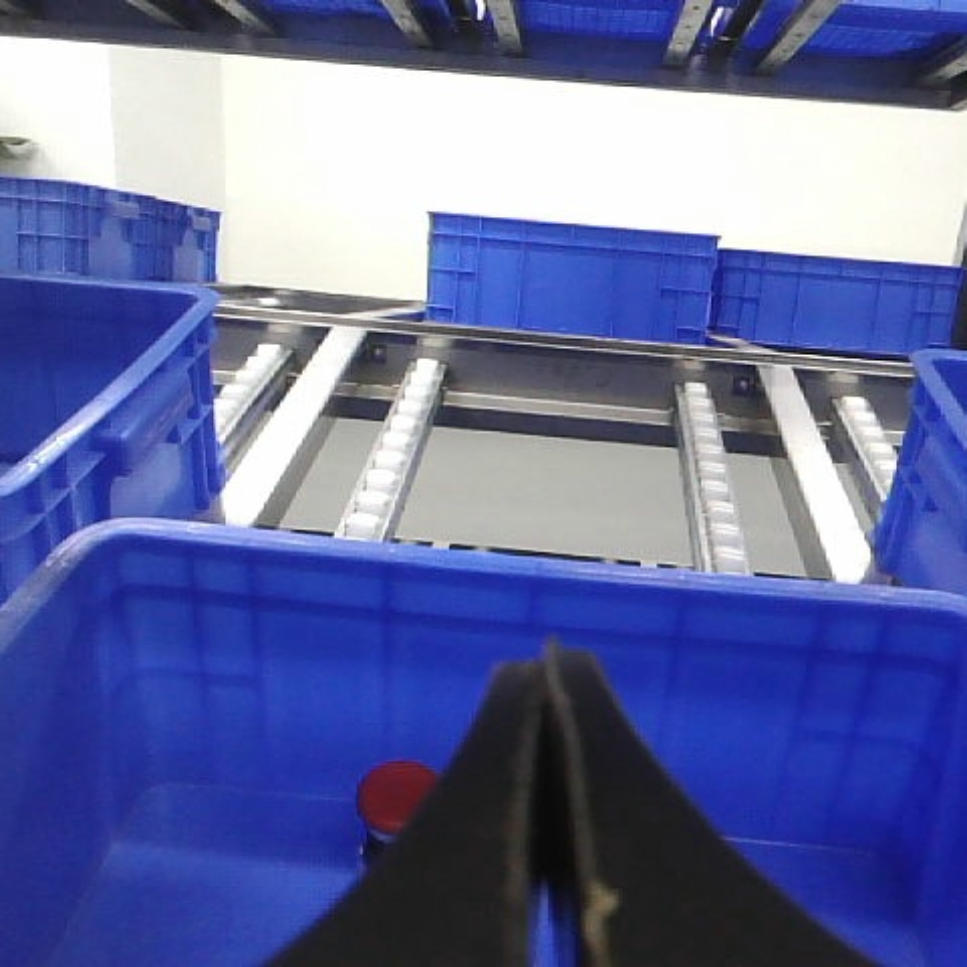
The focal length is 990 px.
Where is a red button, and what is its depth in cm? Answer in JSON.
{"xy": [395, 786], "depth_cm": 44.9}
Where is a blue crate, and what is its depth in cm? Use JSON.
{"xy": [51, 401], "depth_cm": 79.9}
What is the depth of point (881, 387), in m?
1.109
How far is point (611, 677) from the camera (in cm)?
48.2
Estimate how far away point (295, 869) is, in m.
0.495
